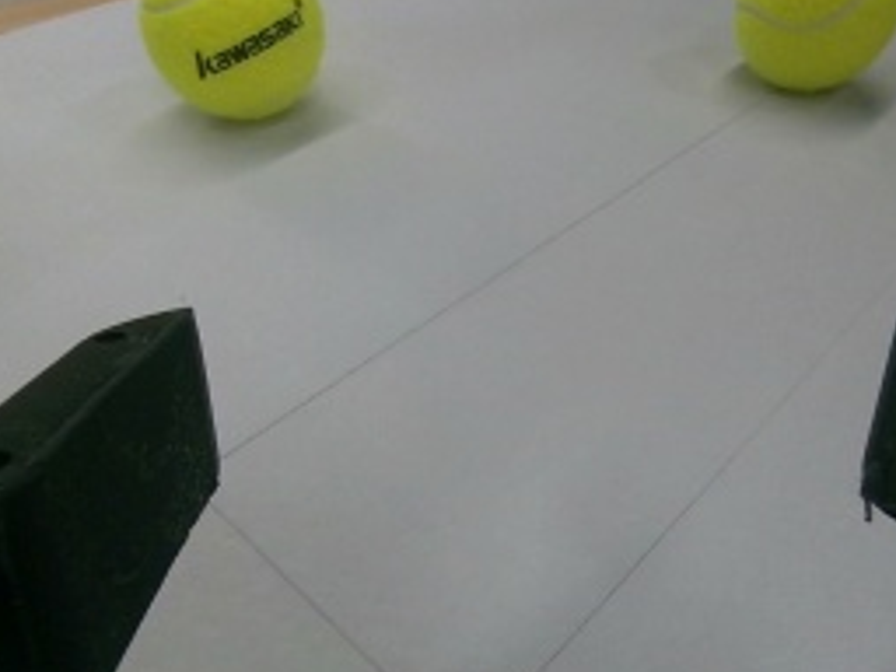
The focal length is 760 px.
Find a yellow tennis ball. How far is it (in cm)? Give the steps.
Location: (232, 43)
Endpoints: (152, 56), (320, 56)
Size in pixels = 320 - 152 = 168 px
Real size ~ 5.9 cm
Distance = focal length * real size / size in pixels = 760 * 5.9 / 168 = 26.7 cm
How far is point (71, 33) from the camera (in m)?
0.364
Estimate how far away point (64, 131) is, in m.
0.296
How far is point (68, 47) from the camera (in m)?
0.351
